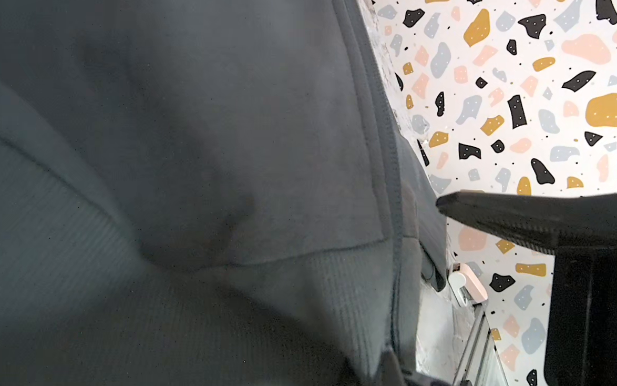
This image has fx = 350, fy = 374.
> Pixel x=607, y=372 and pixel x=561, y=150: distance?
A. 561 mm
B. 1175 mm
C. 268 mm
A. 561 mm
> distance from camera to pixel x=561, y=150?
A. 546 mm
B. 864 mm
A. 546 mm
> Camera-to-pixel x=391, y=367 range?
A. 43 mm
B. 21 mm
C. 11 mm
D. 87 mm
D. 87 mm
